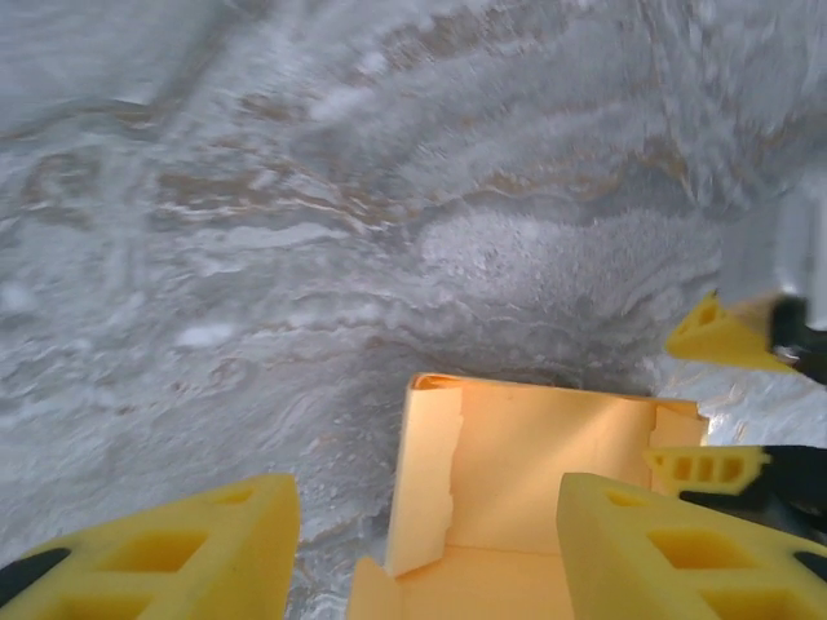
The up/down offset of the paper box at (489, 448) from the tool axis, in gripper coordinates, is 13 cm down.
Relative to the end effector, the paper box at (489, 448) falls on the right.
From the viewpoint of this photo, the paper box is 30 cm away.
